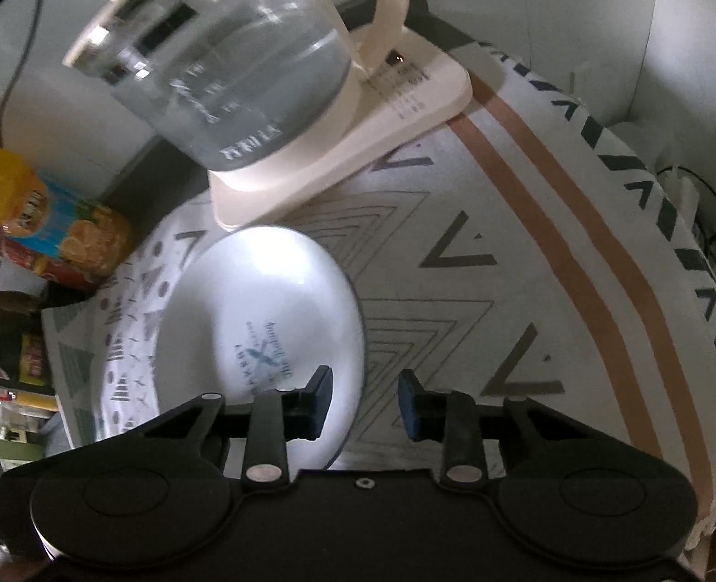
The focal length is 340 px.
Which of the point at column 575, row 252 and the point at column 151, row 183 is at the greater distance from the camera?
point at column 151, row 183
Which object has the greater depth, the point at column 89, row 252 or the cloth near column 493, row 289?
point at column 89, row 252
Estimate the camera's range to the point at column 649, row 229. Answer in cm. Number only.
14.9
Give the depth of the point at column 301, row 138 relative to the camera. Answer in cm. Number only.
20.3
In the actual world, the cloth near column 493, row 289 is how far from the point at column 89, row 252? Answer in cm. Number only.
40.1
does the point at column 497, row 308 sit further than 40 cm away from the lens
No.
